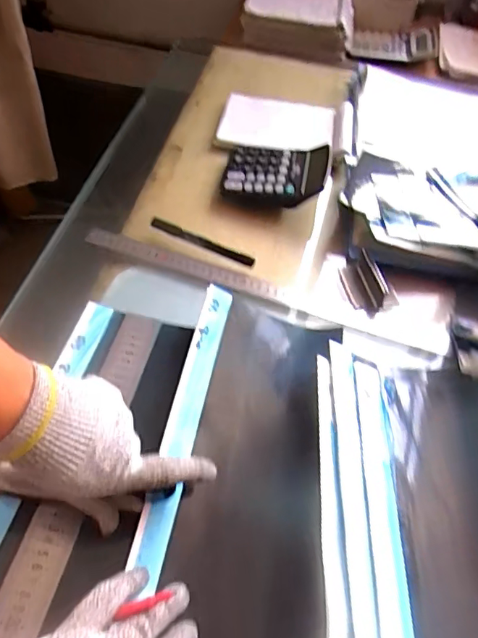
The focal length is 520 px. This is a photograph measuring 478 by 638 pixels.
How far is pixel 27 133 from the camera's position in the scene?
123.9 centimetres

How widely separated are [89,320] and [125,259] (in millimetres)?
100

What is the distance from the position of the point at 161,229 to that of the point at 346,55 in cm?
57.9

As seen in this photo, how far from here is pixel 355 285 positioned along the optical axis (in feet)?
2.039

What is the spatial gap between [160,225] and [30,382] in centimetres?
32.2

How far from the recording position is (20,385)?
1.148 feet

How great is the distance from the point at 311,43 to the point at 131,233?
0.587 metres

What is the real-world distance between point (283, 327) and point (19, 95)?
98.0 cm

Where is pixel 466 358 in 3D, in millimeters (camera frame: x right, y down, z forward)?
(230, 40, 528)

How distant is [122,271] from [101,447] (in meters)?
0.270

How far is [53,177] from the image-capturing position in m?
1.360

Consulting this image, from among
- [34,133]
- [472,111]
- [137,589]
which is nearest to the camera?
[137,589]

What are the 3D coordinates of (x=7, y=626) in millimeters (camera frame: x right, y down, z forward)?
(-165, 220, 370)

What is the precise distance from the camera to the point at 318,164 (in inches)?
28.12

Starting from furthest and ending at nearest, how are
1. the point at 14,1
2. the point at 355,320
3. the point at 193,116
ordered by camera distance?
the point at 14,1
the point at 193,116
the point at 355,320

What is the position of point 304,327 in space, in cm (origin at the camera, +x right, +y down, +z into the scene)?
(7.1, 0.9, 56.0)

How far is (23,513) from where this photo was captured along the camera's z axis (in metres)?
0.419

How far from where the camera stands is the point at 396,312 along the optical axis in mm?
598

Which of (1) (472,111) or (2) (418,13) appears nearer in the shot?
(1) (472,111)

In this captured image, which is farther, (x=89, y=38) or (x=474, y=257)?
(x=89, y=38)

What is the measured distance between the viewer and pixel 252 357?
539 mm

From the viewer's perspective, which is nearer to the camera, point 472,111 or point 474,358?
point 474,358

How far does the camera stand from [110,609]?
0.344 metres
